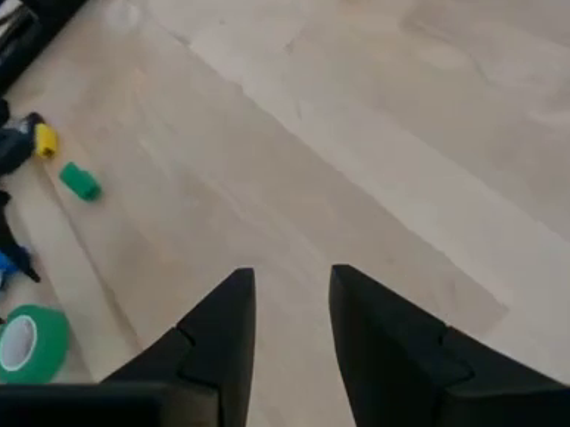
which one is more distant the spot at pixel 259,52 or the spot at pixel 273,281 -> the spot at pixel 259,52
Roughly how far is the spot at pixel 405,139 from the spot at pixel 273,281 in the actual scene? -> approximately 13 centimeters
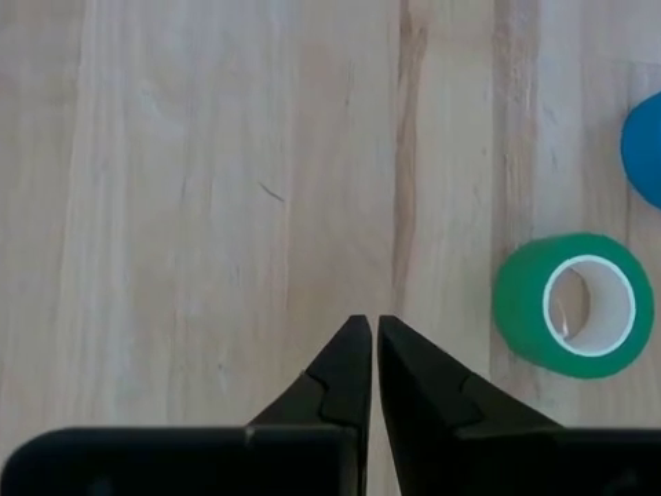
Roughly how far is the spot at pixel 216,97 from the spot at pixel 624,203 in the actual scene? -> approximately 20 centimeters
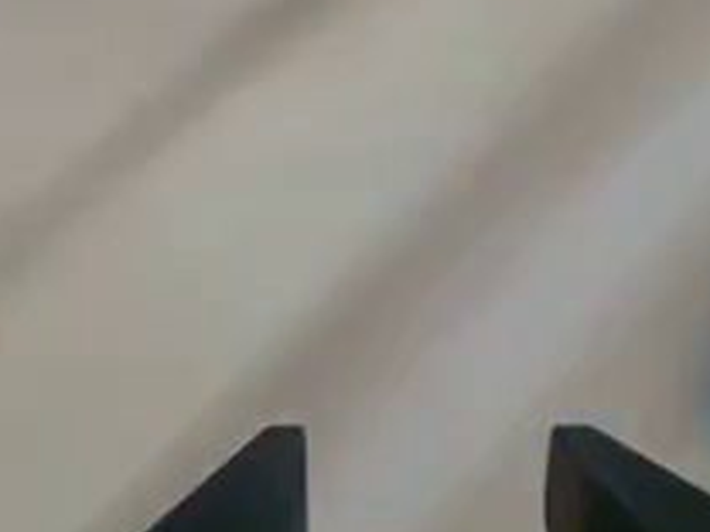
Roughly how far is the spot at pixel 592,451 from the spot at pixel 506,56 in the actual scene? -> approximately 13 centimeters
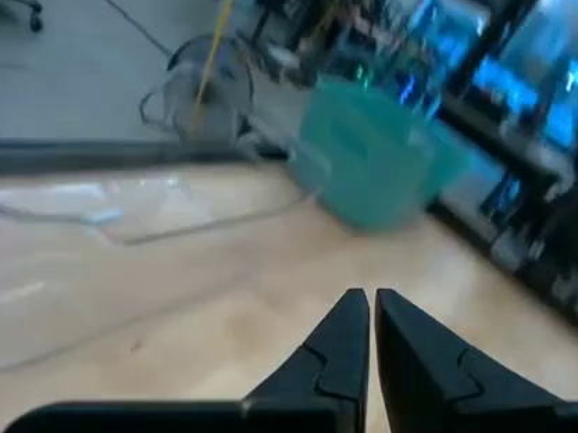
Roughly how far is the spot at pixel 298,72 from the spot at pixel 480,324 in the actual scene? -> approximately 420 centimeters
